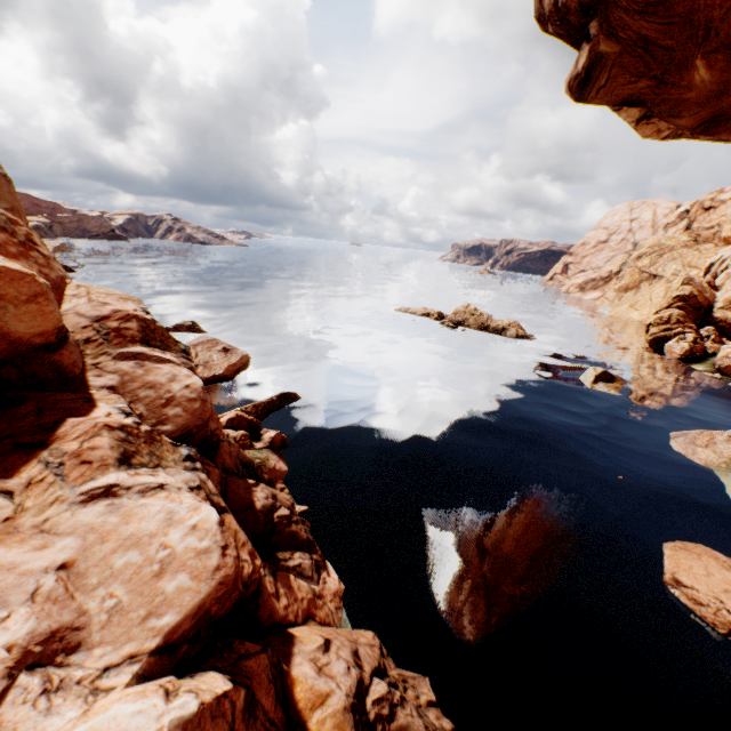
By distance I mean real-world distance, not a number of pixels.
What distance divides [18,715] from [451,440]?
16126mm

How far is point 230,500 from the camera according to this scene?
944 centimetres

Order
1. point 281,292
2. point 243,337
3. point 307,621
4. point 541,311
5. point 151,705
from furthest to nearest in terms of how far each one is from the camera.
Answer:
point 541,311 > point 281,292 > point 243,337 > point 307,621 > point 151,705

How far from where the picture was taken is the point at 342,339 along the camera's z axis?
1296 inches

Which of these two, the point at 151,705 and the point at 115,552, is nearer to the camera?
the point at 151,705

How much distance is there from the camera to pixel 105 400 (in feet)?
23.8

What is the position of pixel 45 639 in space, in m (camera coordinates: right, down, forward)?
(-3.57, 3.05, 4.07)

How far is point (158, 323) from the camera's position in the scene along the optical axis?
33.3 ft

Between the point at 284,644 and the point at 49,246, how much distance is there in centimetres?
9637

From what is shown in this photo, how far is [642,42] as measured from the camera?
16.5 m

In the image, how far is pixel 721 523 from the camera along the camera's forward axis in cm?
1380

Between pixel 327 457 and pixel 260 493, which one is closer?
pixel 260 493

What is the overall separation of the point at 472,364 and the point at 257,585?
2546 centimetres

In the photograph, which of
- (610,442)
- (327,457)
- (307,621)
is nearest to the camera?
(307,621)

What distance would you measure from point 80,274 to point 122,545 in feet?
203

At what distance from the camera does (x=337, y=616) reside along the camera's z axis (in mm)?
8867

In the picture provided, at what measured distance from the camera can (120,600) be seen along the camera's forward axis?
15.2ft

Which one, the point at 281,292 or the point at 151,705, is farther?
the point at 281,292

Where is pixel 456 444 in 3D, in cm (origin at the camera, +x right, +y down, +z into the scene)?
(432, 378, 1739)

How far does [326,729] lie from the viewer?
5469mm

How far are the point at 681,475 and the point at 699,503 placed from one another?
209 centimetres

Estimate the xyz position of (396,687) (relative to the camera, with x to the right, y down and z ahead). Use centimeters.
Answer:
(63, 641, 729)

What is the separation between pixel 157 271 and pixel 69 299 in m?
61.7
